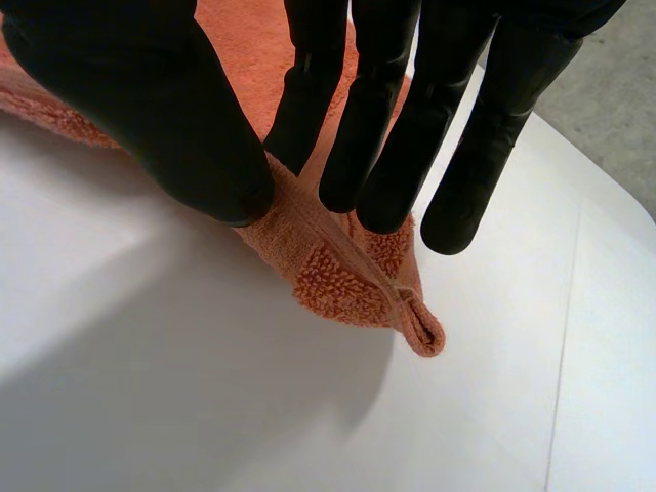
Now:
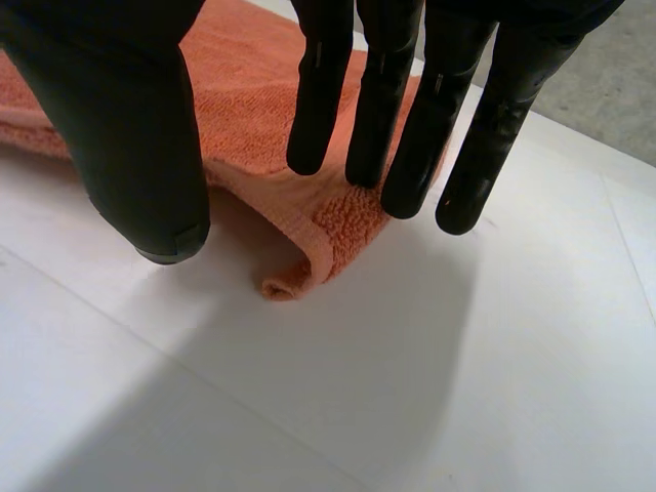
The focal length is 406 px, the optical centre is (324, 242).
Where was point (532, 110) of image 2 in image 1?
[547, 123]
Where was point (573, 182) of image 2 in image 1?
[557, 194]
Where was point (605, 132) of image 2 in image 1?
[605, 159]
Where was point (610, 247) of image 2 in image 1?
[563, 246]
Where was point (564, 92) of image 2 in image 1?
[581, 115]
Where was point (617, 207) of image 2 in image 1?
[584, 221]
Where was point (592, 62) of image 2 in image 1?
[613, 95]
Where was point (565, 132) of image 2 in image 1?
[571, 151]
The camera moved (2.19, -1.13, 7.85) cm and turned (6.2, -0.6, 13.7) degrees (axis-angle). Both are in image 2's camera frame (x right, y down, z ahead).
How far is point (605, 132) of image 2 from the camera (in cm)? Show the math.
Same point in image 1: (605, 159)
Lens distortion: small
With the camera's turn undone = (605, 159) rotated by (-6.2, 0.6, -13.7) degrees = (582, 140)
Disparity in x = 582 - 605 = -23 px
Pixels from centre = 582 - 324 = 258 px
Depth = (focal length × move right - pixels from centre × move ahead) / disparity = (406 × 2.19 - 258 × 7.85) / (-23) = (889.14 - 2025.3) / (-23) = -1136.16 / (-23) = 49.4 cm
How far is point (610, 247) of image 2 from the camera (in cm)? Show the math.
Same point in image 1: (563, 246)
Lens distortion: small
With the camera's turn undone = (563, 246) rotated by (-6.2, 0.6, -13.7) degrees = (568, 232)
Disparity in x = 568 - 610 = -42 px
Pixels from centre = 568 - 324 = 244 px
Depth = (focal length × move right - pixels from centre × move ahead) / disparity = (406 × 2.19 - 244 × 7.85) / (-42) = (889.14 - 1915.4) / (-42) = -1026.26 / (-42) = 24.4 cm
